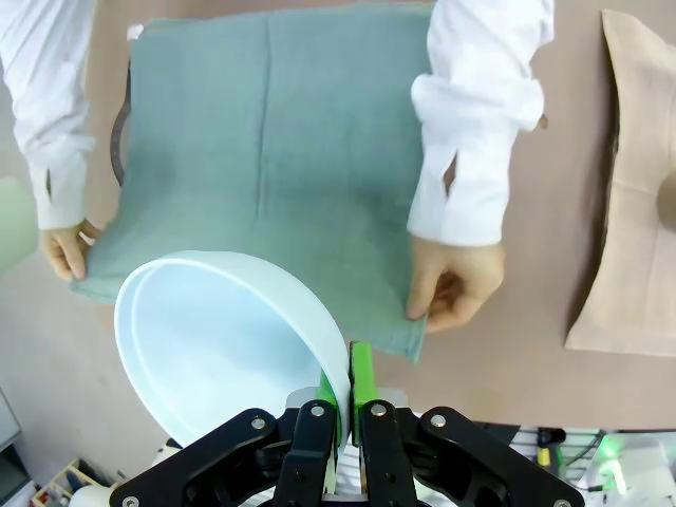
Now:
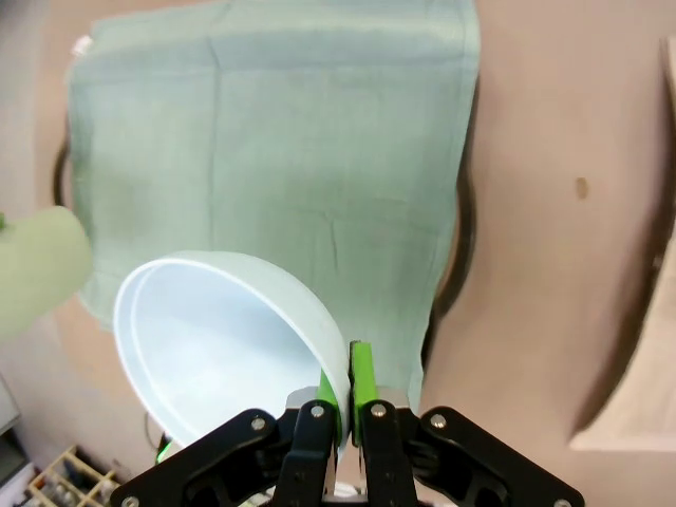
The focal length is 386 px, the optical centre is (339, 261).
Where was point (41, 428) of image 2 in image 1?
[43, 443]
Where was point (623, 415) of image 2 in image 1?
[607, 305]
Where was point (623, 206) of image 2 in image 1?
[577, 133]
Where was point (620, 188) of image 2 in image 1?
[573, 120]
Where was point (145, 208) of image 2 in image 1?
[200, 157]
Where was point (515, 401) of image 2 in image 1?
[514, 301]
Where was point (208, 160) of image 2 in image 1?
[259, 114]
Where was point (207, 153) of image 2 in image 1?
[258, 109]
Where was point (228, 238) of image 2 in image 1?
[275, 174]
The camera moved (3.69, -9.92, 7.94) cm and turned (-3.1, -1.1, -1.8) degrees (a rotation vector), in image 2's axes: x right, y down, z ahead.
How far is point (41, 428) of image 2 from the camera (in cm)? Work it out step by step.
In image 1: (43, 443)
Lens distortion: too large to triangulate
Depth ~ 261.5 cm
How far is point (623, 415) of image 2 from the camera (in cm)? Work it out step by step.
In image 1: (607, 305)
Lens distortion: too large to triangulate
Depth ~ 25.5 cm
